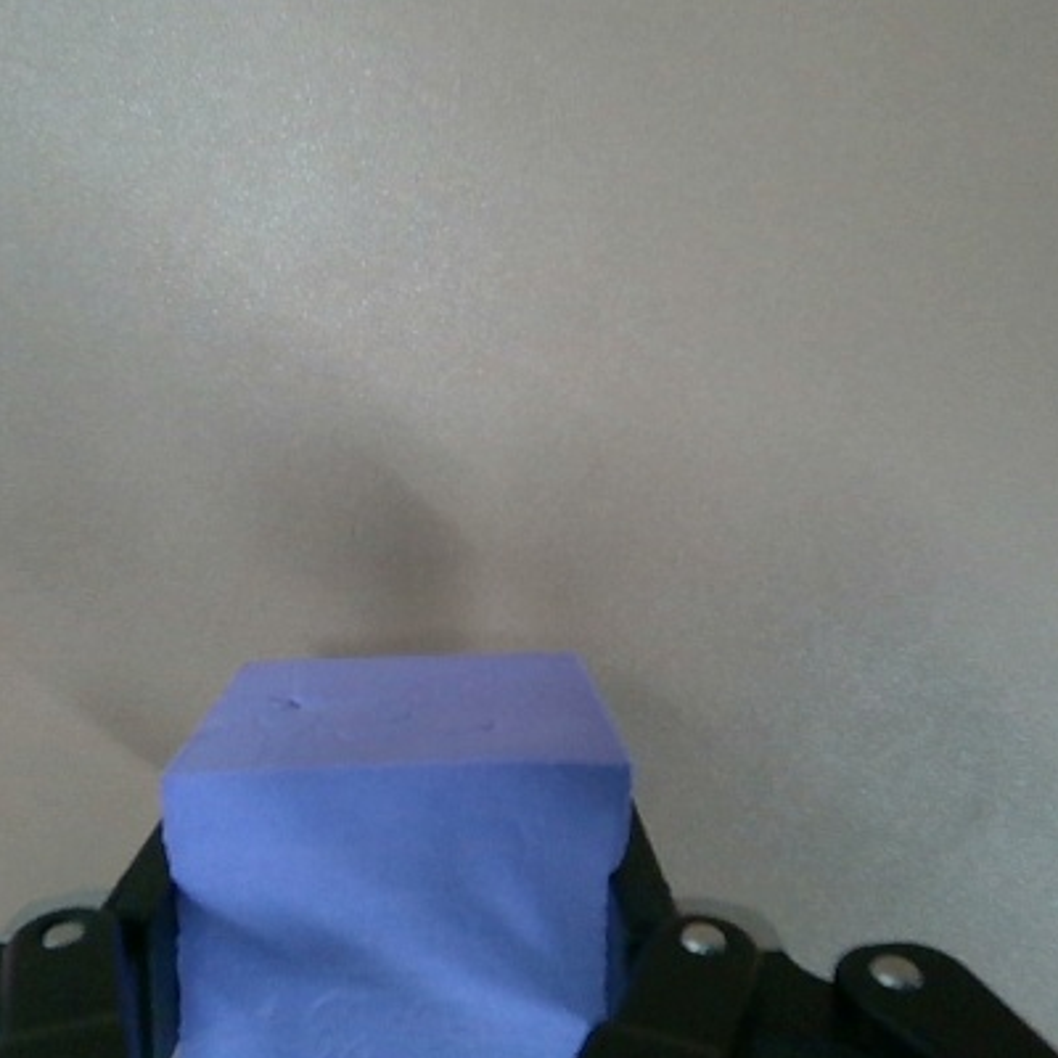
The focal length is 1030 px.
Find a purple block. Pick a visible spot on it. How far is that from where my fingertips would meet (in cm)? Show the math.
Where the fingertips would meet: pixel (404, 877), depth ~ 16.4 cm
Purple block: pixel (398, 834), depth ~ 13.1 cm
Ahead = object depth - fingertip depth = 13.1 - 16.4 = -3.3 cm
Right of the fingertips ~ 0.1 cm
Down from the fingertips ~ -1.8 cm
Total distance = sqrt(ahead**2 + right**2 + down**2) = sqrt((-3.3)**2 + 0.1**2 + (-1.8)**2) = 3.8 cm
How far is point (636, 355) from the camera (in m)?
0.218
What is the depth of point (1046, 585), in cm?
22.1
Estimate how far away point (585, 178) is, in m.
0.215
